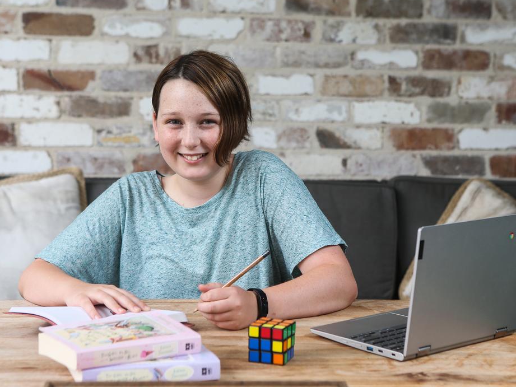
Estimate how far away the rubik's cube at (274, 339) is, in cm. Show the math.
Edges: (248, 341), (295, 341)
Actual size ≈ 6.7 cm
Size in pixels = 295 − 248 = 47 px
Focal length ≈ 630 px
Distance from the camera = focal length × actual size ÷ size in pixels = 630 × 6.7 ÷ 47 = 89.8 cm
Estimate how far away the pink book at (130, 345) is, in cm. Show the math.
Edges: (38, 353), (194, 330)
Actual size ≈ 21.2 cm
Size in pixels = √((194 − 38)² + (353 − 330)²) = 158 px
Distance from the camera = focal length × actual size ÷ size in pixels = 630 × 21.2 ÷ 158 = 84.5 cm
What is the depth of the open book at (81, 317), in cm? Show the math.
Edges: (9, 313), (184, 313)
Actual size ≈ 30.2 cm
Size in pixels = 184 − 9 = 175 px
Distance from the camera = focal length × actual size ÷ size in pixels = 630 × 30.2 ÷ 175 = 108.7 cm
